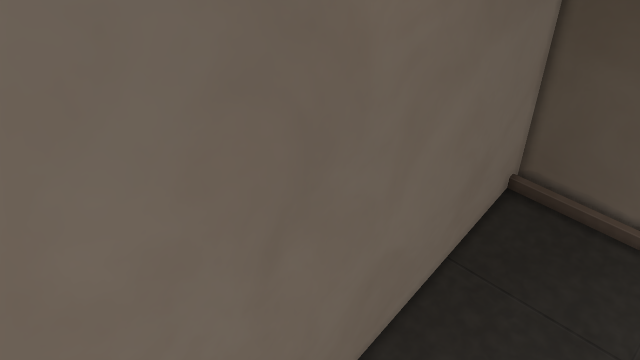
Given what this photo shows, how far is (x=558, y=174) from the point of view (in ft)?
6.018

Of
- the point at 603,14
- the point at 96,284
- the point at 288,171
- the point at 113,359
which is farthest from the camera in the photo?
the point at 603,14

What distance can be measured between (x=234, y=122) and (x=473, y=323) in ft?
3.862

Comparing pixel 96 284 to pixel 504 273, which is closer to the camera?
pixel 96 284

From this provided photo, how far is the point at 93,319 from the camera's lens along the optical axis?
65.7 centimetres

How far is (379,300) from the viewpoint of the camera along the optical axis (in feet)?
4.700

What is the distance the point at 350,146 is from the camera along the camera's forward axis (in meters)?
0.945

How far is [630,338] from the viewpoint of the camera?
58.22 inches

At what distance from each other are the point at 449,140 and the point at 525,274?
654 mm

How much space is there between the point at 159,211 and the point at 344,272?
0.604m

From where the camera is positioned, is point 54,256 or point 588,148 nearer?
point 54,256

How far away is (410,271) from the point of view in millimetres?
1523

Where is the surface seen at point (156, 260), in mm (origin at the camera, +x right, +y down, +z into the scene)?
(-226, 111, 696)

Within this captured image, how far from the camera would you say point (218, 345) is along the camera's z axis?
90.9cm

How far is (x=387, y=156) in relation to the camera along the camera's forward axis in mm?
1076

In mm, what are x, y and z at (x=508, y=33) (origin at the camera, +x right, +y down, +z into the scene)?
(478, -371, 1273)

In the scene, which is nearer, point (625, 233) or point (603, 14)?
point (603, 14)

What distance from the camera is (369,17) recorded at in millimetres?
813

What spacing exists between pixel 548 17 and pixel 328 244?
959mm

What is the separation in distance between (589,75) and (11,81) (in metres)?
1.562

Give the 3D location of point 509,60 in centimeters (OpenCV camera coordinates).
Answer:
(51.4, -32.4, 136.2)

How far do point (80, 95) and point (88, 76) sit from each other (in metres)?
0.021

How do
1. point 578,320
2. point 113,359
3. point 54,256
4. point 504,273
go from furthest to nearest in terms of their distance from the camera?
point 504,273 > point 578,320 > point 113,359 > point 54,256
